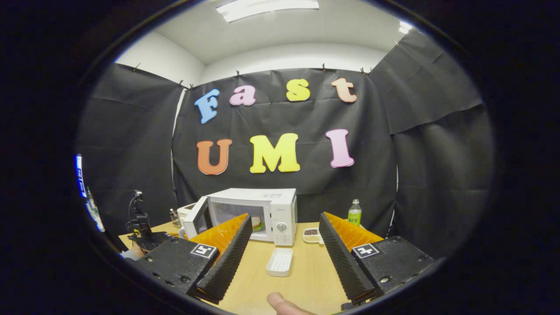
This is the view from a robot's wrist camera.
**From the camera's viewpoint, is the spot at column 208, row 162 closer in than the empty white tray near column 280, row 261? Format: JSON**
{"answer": false}

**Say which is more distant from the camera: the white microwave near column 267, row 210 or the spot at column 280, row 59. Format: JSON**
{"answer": "spot at column 280, row 59"}

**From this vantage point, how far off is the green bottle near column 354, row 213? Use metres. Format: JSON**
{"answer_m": 0.532}

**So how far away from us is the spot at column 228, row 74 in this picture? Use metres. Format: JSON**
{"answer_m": 1.188}

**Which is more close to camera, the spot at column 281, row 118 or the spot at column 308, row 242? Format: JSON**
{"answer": "spot at column 308, row 242"}

